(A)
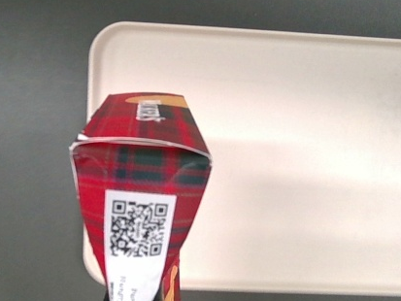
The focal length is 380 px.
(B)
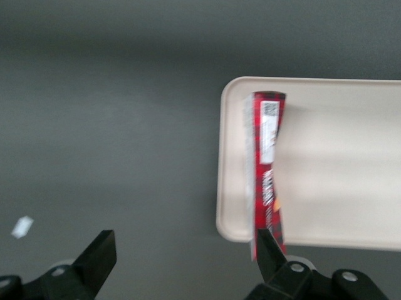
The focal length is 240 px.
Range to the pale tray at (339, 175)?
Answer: Approx. 38.8 cm.
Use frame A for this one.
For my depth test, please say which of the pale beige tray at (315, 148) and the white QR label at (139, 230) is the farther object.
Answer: The pale beige tray.
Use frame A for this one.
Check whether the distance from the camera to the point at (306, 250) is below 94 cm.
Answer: Yep.
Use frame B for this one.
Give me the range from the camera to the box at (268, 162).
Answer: Approx. 28.1 cm.
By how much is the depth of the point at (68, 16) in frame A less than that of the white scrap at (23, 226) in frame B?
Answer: 8.4 cm.
